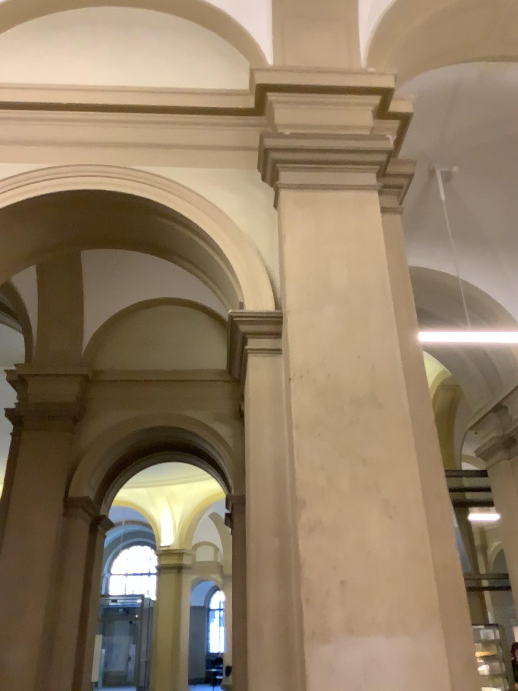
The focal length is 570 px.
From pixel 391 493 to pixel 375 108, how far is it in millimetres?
2359

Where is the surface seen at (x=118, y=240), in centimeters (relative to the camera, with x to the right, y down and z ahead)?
(-91, -64, 370)

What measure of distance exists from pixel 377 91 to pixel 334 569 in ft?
9.09

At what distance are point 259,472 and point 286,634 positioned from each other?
0.67m

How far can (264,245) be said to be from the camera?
10.4ft

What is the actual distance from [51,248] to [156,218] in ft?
2.47

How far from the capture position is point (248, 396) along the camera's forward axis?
2.80 m

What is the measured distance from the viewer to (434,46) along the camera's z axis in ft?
13.8

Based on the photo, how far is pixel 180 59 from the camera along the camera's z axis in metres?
3.88

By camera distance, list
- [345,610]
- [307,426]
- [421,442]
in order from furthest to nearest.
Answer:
[421,442], [307,426], [345,610]

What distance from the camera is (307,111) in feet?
11.1

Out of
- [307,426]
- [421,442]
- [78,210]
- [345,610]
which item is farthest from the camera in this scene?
[78,210]

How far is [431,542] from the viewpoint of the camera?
2.46 metres

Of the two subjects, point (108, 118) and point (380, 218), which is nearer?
point (380, 218)

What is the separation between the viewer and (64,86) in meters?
3.50

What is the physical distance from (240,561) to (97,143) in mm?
2538

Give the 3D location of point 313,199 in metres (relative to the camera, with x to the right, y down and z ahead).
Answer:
(0.30, -0.75, 3.07)

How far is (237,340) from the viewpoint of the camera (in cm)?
319

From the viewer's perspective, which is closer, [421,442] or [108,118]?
[421,442]

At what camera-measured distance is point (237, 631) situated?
7.86 ft

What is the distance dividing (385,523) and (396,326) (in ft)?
3.13

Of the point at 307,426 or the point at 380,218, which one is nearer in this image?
the point at 307,426

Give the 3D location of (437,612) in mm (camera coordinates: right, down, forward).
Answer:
(734, 1123, 2322)
